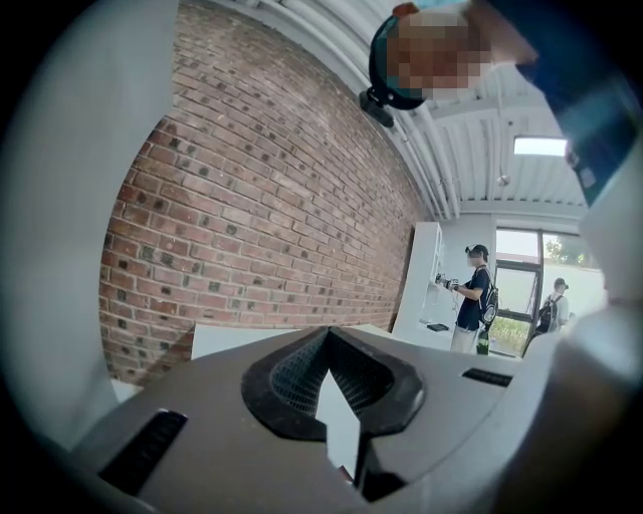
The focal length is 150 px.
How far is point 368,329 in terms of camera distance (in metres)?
1.051

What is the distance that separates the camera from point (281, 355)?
0.208 ft

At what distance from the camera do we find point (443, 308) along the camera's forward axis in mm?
1924

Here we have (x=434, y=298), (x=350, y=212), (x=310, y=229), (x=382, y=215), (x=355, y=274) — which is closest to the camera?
(x=310, y=229)

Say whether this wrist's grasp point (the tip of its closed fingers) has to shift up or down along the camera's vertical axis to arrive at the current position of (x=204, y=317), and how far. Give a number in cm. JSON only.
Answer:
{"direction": "down", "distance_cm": 19.1}

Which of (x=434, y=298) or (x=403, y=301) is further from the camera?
(x=434, y=298)

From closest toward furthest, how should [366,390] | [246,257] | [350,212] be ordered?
[366,390] → [246,257] → [350,212]

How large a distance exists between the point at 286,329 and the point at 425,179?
2.192 meters

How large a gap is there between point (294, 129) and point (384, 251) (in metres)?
1.104

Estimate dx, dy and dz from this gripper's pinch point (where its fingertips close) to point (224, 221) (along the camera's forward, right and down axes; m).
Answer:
(0.400, -0.389, -0.187)

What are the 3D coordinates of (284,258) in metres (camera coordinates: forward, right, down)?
(0.693, -0.185, 0.011)

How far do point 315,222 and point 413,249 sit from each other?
1302mm

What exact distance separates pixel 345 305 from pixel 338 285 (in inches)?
6.92

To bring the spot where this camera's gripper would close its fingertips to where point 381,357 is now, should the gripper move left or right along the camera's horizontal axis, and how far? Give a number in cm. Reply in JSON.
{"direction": "right", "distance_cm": 1.8}

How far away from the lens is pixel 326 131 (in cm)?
75.1

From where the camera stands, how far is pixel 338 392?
1.234 ft

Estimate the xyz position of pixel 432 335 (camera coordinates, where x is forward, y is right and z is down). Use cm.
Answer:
(122.0, 107.1, 79.4)

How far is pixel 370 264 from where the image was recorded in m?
1.147

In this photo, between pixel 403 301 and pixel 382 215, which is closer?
pixel 382 215

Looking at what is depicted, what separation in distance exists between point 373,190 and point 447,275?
6.818ft

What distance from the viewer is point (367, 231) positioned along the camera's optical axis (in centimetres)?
107.7

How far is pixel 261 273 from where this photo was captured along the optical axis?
628 mm

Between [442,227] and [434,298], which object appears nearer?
[434,298]

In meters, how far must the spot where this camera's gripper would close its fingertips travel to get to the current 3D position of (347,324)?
1.049

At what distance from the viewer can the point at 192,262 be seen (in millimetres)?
450

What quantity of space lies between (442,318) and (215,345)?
271.8 cm

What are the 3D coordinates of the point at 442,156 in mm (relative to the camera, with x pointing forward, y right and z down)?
(1174, 1231, -1050)
